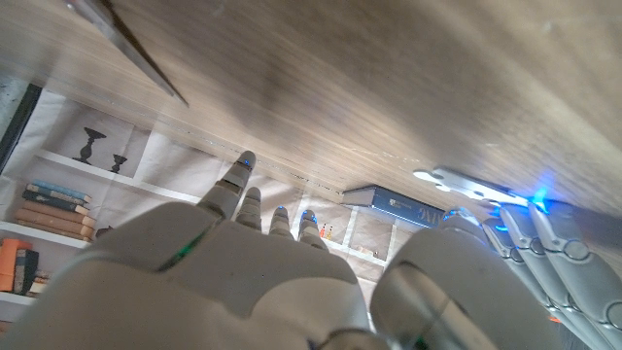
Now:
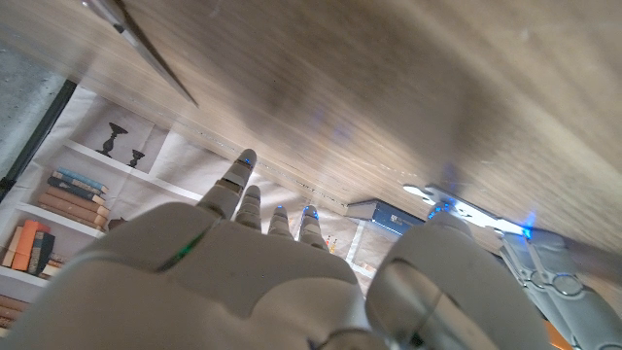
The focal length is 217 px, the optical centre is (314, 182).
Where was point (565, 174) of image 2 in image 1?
[565, 151]
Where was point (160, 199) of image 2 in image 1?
[149, 203]
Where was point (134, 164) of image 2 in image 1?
[117, 170]
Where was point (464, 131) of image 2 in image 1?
[472, 118]
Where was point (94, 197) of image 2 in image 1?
[77, 208]
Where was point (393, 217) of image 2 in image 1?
[391, 201]
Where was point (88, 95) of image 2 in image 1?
[57, 100]
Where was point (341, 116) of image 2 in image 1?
[347, 108]
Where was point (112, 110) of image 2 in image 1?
[85, 114]
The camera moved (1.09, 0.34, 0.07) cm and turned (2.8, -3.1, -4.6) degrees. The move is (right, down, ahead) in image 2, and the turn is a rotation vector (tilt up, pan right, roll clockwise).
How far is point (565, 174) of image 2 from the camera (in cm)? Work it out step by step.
Match in image 1: (565, 151)
Lens distortion: small
Without the rotation = (565, 151) rotated by (-2.8, 3.1, 4.6) degrees = (595, 182)
Shift in x = 595 - 565 = 30 px
Pixels from centre = 595 - 314 = 281 px
Depth = (focal length * move right - pixels from centre * move ahead) / shift = (217 * 1.09 - 281 * 0.07) / 30 = (236.53 - 19.67) / 30 = 216.86 / 30 = 7.2 cm
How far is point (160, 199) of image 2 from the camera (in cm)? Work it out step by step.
Match in image 1: (149, 203)
Lens distortion: small
Without the rotation = (149, 203) rotated by (-2.8, 3.1, 4.6) degrees = (165, 200)
Shift in x = 165 - 160 = 5 px, too small to triangulate
Depth by eye ≈ 58.4 cm
